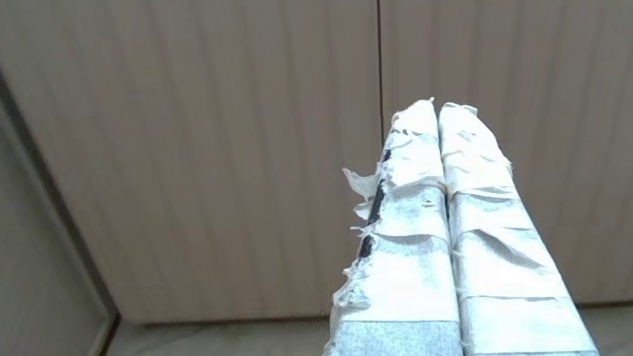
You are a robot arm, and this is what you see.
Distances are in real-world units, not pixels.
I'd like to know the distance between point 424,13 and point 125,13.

Around 12.3 inches, point to point.

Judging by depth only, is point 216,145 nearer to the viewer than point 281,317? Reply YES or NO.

YES

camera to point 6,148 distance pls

Somewhere near 30.5 inches.

